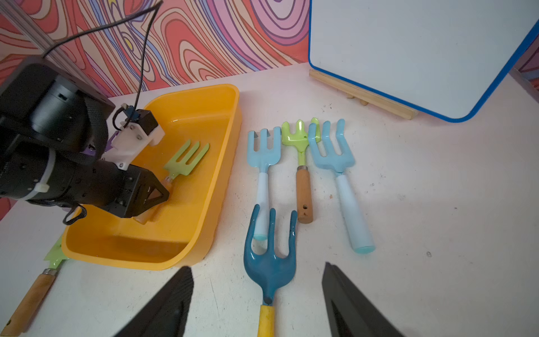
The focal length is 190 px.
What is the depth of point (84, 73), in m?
0.698
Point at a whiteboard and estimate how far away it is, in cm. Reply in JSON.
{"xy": [431, 53], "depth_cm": 24.7}
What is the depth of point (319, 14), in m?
0.349
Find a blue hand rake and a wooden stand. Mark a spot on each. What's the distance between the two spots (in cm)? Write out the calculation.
Blue hand rake: at (334, 162), depth ≈ 31.5 cm
Wooden stand: at (367, 97), depth ≈ 34.2 cm
Gap in the image plane ≈ 13.1 cm
Depth gap = 34.2 − 31.5 = 2.7 cm
Straight-line distance = √(gap in the image plane² + depth gap²) = √(13.1² + 2.7²) = 13.4 cm
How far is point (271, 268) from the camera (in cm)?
25.3
